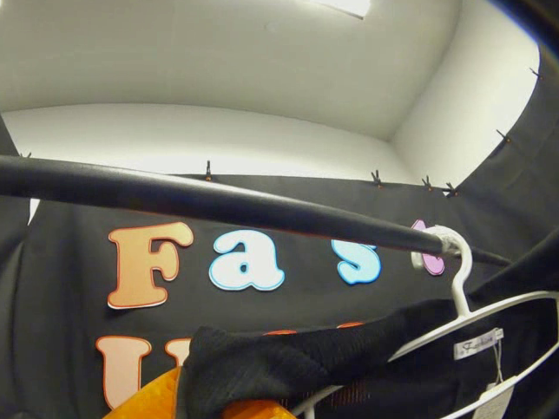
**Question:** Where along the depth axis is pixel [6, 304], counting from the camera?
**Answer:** About 46.0 cm

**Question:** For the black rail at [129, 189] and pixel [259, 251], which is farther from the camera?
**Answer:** Pixel [259, 251]

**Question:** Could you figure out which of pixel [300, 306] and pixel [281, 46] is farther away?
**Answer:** Pixel [281, 46]

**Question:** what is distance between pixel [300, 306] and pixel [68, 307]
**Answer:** About 69.8 cm

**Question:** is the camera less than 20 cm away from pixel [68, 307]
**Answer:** Nope

